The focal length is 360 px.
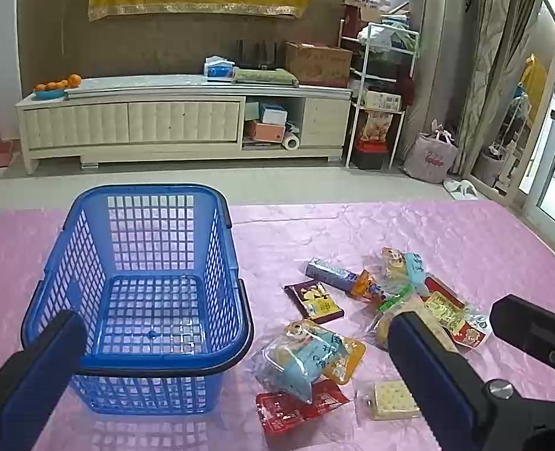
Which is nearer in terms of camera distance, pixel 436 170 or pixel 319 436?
pixel 319 436

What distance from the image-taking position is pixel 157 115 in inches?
60.68

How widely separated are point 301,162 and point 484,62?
4.270 ft

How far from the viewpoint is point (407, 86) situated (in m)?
1.735

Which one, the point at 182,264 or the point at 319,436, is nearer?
the point at 319,436

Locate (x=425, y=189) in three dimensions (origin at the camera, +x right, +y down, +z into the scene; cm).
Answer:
(84.1, -19.4, 188.5)

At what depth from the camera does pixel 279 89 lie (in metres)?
1.642

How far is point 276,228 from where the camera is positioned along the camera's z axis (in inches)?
23.73

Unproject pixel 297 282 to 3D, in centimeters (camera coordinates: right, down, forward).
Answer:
(2.9, 8.0, 49.7)

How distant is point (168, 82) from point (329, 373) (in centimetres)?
154.4

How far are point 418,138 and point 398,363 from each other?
2.019 metres

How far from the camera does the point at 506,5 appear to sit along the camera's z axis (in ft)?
4.813

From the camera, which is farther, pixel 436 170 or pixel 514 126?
pixel 514 126

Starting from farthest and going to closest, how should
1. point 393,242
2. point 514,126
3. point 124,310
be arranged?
1. point 514,126
2. point 393,242
3. point 124,310

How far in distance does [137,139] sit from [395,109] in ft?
4.465

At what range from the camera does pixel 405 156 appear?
6.558ft

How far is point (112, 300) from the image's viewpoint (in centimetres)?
41.0

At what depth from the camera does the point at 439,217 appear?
28.02 inches

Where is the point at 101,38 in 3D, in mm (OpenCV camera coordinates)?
(-918, -1001, 1544)

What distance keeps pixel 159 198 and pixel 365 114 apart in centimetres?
163.3

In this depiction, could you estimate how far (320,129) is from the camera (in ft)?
6.058

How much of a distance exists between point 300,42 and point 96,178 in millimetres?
1291

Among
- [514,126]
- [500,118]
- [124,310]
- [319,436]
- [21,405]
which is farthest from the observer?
[514,126]
